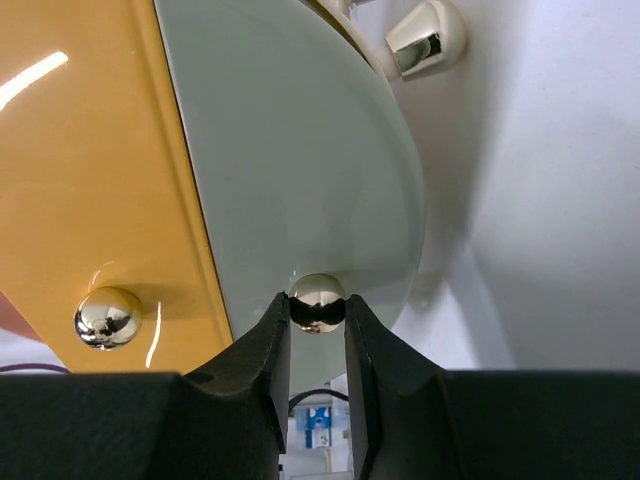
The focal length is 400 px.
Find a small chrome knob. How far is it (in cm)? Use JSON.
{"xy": [107, 319], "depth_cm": 13.4}
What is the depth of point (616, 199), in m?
0.082
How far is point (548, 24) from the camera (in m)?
0.102
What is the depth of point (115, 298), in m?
0.135
